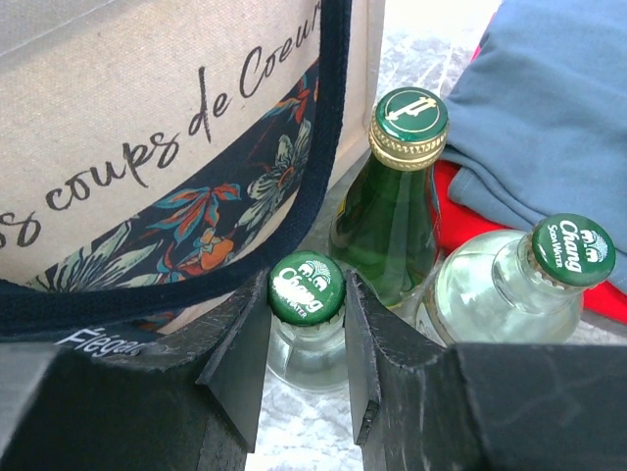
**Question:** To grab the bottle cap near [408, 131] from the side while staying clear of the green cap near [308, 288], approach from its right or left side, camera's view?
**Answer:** right

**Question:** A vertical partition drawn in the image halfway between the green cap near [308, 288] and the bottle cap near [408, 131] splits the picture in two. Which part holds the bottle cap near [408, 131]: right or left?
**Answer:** right

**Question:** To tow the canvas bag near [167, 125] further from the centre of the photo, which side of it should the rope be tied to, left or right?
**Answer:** left

